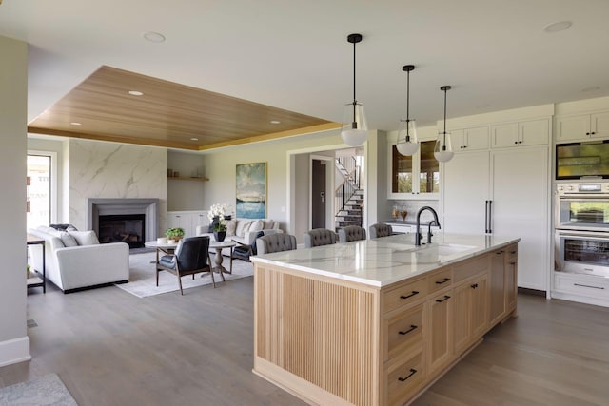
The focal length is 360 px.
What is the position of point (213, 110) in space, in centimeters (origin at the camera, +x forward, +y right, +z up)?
(570, -143, 145)

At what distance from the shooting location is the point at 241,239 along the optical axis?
7562 mm

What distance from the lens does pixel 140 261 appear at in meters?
7.41

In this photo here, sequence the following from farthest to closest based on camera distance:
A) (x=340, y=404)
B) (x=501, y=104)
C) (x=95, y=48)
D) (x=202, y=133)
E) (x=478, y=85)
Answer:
(x=202, y=133) → (x=501, y=104) → (x=478, y=85) → (x=95, y=48) → (x=340, y=404)

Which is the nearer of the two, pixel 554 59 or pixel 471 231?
pixel 554 59

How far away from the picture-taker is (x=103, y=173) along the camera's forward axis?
27.6 ft

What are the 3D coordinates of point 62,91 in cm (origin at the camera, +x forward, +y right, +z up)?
(431, -288, 132)

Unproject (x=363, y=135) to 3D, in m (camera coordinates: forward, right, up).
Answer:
(3.00, 0.48, 0.56)

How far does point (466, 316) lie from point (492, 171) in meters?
3.06

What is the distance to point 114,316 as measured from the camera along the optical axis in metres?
4.08

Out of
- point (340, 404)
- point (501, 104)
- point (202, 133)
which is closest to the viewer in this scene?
point (340, 404)

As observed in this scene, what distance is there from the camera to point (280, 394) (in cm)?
250

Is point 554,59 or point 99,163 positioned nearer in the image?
point 554,59

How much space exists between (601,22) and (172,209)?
32.1 ft

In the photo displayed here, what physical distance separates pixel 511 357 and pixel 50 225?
26.1ft

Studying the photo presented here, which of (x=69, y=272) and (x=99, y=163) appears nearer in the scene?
(x=69, y=272)

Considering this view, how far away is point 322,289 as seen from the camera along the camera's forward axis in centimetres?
232

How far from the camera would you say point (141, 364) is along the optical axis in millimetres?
2938

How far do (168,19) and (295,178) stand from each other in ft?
19.9

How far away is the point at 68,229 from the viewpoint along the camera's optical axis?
660 cm

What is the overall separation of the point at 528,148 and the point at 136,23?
4.96 m

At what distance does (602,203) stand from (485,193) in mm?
1351

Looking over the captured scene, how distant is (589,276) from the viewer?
4605 mm
